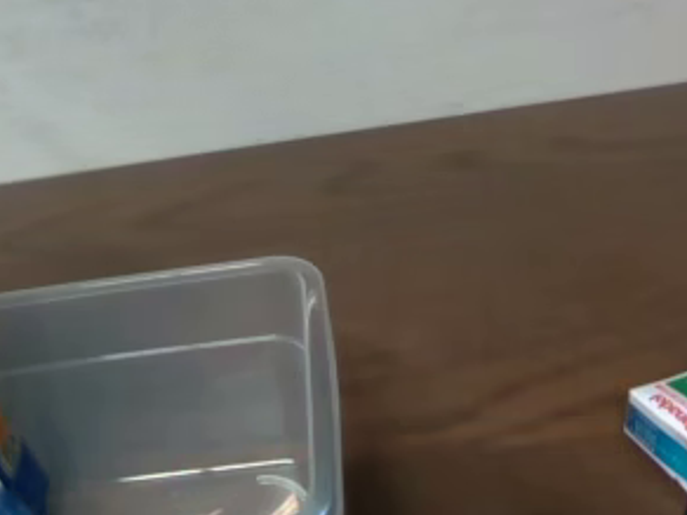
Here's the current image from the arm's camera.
How far away from the viewer does the point at (302, 278) sit? Answer in a sentence.
Answer: From the viewpoint of this photo, the point at (302, 278) is 11.2 inches away.
Assess if the point at (90, 238) is at a larger distance from the camera than the point at (504, 509). Reply YES or NO.
Answer: YES.
What is the distance between the camera and the point at (474, 478)? Answer in a sentence.
Answer: From the look of it, the point at (474, 478) is 12.4 inches from the camera.
Camera-to-point at (191, 487) range? Answer in a sentence.
Answer: The image puts the point at (191, 487) at a depth of 12.9 inches.
What distance separates the point at (450, 459) from the camera? Answer in a sentence.
Answer: The point at (450, 459) has a depth from the camera of 12.7 inches.
What's the range from the camera to the point at (158, 353)? Answer in a sentence.
Answer: From the lens, the point at (158, 353) is about 11.9 inches away.
